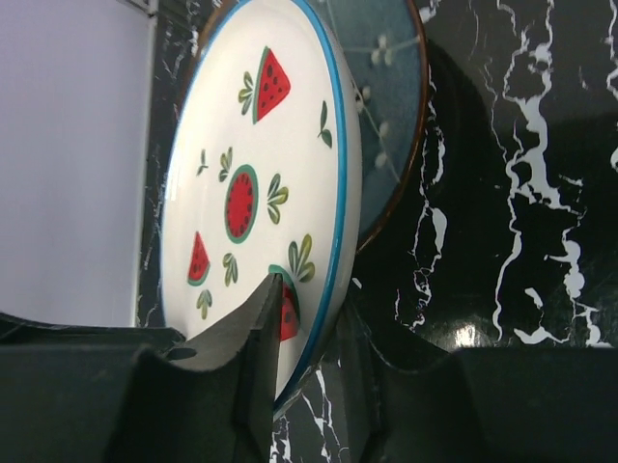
Query: The point at column 80, row 111 — depth?
Result: 460 mm
Query: is the camera less than 140 mm away from the point at column 430, row 279
Result: no
Query: Checking: how far is the blue-grey plate at column 386, row 107 from the point at column 204, row 285?
Result: 145 mm
Query: Give me the range from the camera to the blue-grey plate at column 386, row 107.
Result: 200 mm
Query: Which of the point at column 294, row 339 or the point at column 529, row 169 is the shorter distance from the camera?
Result: the point at column 294, row 339
Query: Roughly how far is the point at column 294, row 339 from the point at column 189, row 248 in the actual scene?
Result: 135 mm
Query: Find the depth of the point at column 189, row 248.
Result: 242 mm
